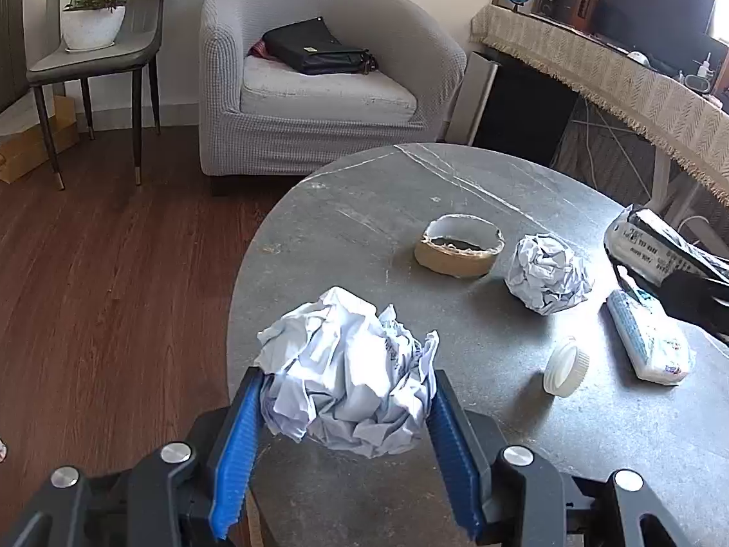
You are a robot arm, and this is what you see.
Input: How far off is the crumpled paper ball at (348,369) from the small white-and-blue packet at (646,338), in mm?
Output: 211
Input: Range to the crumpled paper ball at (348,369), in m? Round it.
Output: 0.11
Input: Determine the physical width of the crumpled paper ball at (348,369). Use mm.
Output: 54
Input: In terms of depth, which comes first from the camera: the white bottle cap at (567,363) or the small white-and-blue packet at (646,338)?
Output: white bottle cap
